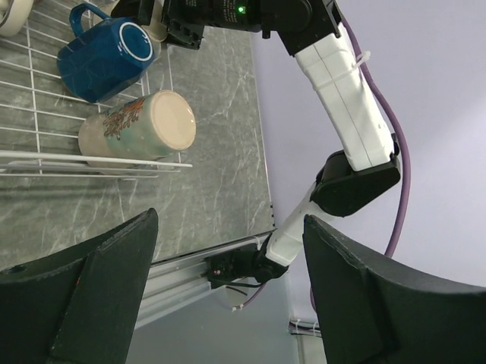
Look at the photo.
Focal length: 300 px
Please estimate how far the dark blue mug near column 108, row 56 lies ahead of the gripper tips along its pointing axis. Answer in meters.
The approach-axis offset between the TCP and the dark blue mug near column 108, row 56 is 0.250 m.
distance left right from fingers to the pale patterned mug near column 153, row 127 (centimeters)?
In the left-right direction, the pale patterned mug near column 153, row 127 is displaced from the claw by 9.5 cm to the left.
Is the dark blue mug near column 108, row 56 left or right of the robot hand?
In the photo, the dark blue mug near column 108, row 56 is found to the left of the gripper.
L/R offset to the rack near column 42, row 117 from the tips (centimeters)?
Centering the tool tip on the rack near column 42, row 117 calls for a sideways translation of 27.2 cm to the left.
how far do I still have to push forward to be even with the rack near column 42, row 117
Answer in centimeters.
Along the tool axis, the rack near column 42, row 117 sits beyond the tool tip by 24.3 cm.
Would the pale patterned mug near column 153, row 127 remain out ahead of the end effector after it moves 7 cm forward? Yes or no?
Yes.
